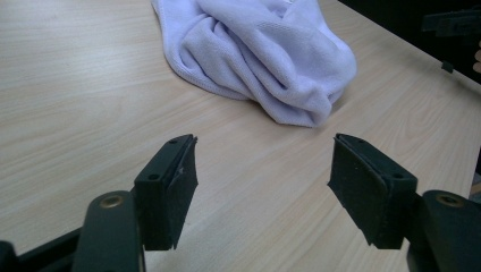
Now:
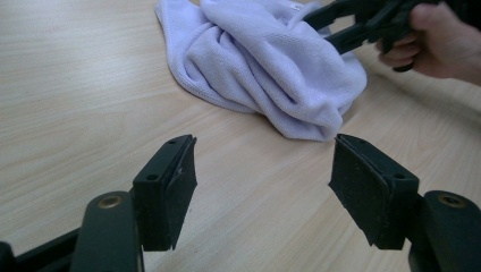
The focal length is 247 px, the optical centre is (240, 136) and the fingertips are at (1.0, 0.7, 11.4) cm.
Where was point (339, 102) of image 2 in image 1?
[329, 90]
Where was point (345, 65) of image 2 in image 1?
[334, 53]
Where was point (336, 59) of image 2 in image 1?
[326, 48]
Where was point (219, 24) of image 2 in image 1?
[213, 14]
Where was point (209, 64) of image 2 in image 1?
[203, 51]
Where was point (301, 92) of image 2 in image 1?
[291, 77]
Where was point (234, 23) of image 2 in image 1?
[227, 12]
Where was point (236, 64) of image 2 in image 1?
[229, 51]
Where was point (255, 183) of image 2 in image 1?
[247, 164]
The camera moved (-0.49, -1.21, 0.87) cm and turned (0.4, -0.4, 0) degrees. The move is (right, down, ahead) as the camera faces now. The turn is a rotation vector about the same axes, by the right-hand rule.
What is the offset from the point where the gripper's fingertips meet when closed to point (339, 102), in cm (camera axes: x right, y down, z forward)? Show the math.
Same point in image 1: (329, 90)
Lens distortion: small, but the parallax is too slight for a reliable depth
Estimated depth ≈ 23.5 cm
Right of the camera = (x - centre x) × depth / focal length = (339 - 240) × 23.5 / 247 = 9.4 cm
Down from the camera = (y - centre y) × depth / focal length = (102 - 136) × 23.5 / 247 = -3.2 cm
From the fingertips = (right, down, depth) - fingertips = (9.4, -3.2, 23.5) - (1.0, 0.7, 11.4) = (8.4, -3.9, 12.1) cm
Would closing now pinch that exact spot? no
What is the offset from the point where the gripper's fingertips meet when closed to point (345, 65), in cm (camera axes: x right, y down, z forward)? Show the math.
Same point in image 1: (334, 53)
Lens distortion: small
With the camera's turn undone = (334, 53) rotated by (-0.4, 0.4, 0) degrees = (336, 55)
Parallax in y = 55 - 65 = -10 px
Pixels from centre = 55 - 136 = -81 px
Depth = (focal length × move down - pixels from centre × move ahead) / parallax = (247 × (-1.21) - (-81) × 0.87) / (-10) = (-298.87 - (-70.47)) / (-10) = -228.4 / (-10) = 22.8 cm
Right of the camera = (x - centre x) × depth / focal length = (345 - 240) × 22.8 / 247 = 9.7 cm
Down from the camera = (y - centre y) × depth / focal length = (65 - 136) × 22.8 / 247 = -6.6 cm
From the fingertips = (right, down, depth) - fingertips = (9.7, -6.6, 22.8) - (1.0, 0.7, 11.4) = (8.7, -7.3, 11.4) cm
Would closing now pinch that exact spot? no
